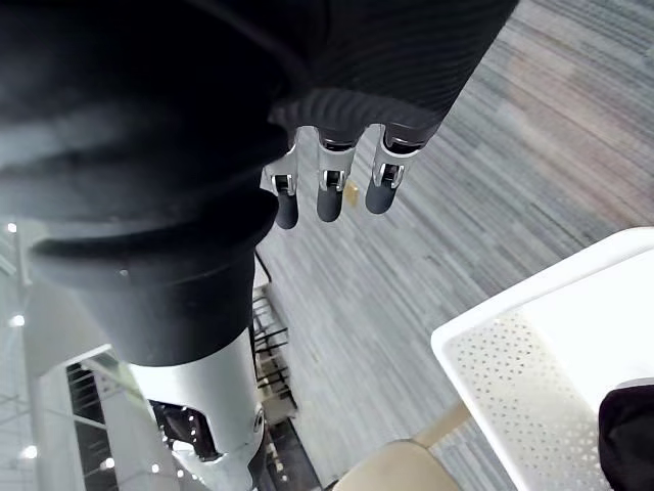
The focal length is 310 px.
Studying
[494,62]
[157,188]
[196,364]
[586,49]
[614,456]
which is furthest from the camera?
[494,62]

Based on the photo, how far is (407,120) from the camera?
0.079 metres

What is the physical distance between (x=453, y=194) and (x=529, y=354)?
0.639m

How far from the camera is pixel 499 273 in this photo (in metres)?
0.860

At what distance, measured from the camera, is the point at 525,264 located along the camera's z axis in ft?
2.563

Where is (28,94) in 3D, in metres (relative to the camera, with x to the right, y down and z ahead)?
(-0.035, -0.020, 0.037)

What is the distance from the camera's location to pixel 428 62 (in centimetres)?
6.1

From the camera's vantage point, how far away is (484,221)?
839 mm

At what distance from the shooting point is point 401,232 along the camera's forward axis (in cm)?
118.0

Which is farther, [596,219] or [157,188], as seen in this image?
[596,219]

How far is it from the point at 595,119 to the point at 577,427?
1.768 ft

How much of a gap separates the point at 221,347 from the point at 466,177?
2.974ft

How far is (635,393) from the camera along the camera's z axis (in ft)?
0.925

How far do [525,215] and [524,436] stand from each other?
1.822 ft

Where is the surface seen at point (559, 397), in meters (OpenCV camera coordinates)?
(0.265, 0.154, 0.341)

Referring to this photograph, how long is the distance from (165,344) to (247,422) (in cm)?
3.8

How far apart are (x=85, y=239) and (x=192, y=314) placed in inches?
0.88

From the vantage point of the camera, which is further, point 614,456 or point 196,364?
point 614,456

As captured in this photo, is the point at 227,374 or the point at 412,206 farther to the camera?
the point at 412,206

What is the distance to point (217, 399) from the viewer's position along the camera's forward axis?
0.077 metres

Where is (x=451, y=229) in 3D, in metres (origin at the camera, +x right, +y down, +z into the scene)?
(0.405, -0.086, 0.954)

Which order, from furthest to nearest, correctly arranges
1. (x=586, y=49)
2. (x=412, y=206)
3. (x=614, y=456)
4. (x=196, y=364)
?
(x=412, y=206), (x=586, y=49), (x=614, y=456), (x=196, y=364)

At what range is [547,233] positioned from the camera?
27.79 inches
